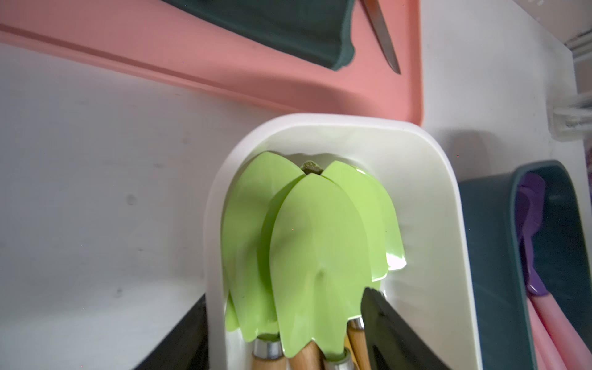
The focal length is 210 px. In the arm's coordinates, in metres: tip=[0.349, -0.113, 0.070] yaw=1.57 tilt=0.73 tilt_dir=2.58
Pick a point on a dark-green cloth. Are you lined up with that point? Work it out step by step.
Dark-green cloth: at (305, 28)
Spot straight below the gripper: (257, 267)
Gap right in the picture ≈ 0.033 m
Gap up in the picture ≈ 0.174 m
Picture right, in the arm's axes = (cos(yaw), sin(yaw)) = (cos(1.57), sin(1.57)) = (0.001, 1.000)
Picture up, in the arm's axes = (-sin(yaw), cos(yaw)) = (-1.000, 0.001)
Move = gap right · picture right + gap up · picture up = 0.033 · (0.001, 1.000) + 0.174 · (-1.000, 0.001) = (-0.174, 0.033) m
Goal = tip + move = (0.349, -0.113) + (-0.174, 0.033) = (0.175, -0.080) m
Distance to move = √((-0.174)² + 0.033²) = 0.177 m
Lined up (within 0.02 m)? 0.177 ≥ 0.02, so no
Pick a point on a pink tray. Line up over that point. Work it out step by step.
Pink tray: at (140, 37)
Spot straight below the gripper: (257, 267)
Gap right in the picture ≈ -0.077 m
Gap up in the picture ≈ 0.134 m
Picture right, in the arm's axes = (cos(yaw), sin(yaw)) = (cos(1.57), sin(1.57)) = (0.001, 1.000)
Picture up, in the arm's axes = (-sin(yaw), cos(yaw)) = (-1.000, 0.001)
Move = gap right · picture right + gap up · picture up = -0.077 · (0.001, 1.000) + 0.134 · (-1.000, 0.001) = (-0.134, -0.077) m
Goal = tip + move = (0.349, -0.113) + (-0.134, -0.077) = (0.215, -0.190) m
Distance to move = √((-0.134)² + (-0.077)²) = 0.155 m
Lined up already (within 0.02 m)? 0.155 ≥ 0.02, so no
